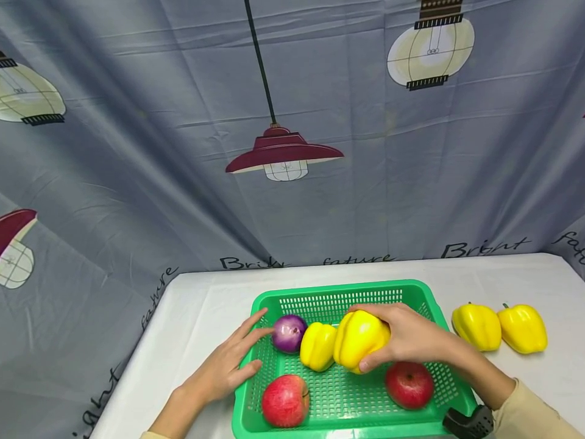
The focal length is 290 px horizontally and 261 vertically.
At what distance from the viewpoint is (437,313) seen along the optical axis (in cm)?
48.1

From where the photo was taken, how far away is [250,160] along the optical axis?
501 mm

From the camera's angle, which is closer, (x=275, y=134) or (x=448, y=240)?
(x=275, y=134)

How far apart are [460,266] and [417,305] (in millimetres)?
214

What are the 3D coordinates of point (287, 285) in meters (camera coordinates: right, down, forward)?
(-0.012, 0.181, 0.717)

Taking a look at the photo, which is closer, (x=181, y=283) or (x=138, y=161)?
(x=138, y=161)

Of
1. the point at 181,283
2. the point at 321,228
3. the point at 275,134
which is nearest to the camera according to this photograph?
the point at 275,134

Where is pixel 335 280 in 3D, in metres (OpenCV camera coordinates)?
(0.107, 0.167, 0.705)

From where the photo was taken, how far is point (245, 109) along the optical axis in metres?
0.44

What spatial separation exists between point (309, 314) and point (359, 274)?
0.21 metres

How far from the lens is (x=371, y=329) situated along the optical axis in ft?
1.31

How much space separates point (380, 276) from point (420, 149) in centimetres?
35.7

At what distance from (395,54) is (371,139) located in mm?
140

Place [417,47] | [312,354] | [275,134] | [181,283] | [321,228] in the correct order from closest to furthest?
1. [417,47]
2. [275,134]
3. [312,354]
4. [321,228]
5. [181,283]

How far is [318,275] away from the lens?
2.396 feet

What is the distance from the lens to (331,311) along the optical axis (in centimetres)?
55.5

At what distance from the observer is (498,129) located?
454 millimetres

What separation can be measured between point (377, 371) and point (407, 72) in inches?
21.76

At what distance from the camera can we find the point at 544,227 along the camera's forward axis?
2.010ft

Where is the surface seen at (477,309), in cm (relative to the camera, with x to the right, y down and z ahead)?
(35.6, 19.1, 51.7)

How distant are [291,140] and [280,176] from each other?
0.08m

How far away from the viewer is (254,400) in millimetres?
456

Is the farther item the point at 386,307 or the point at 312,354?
the point at 312,354
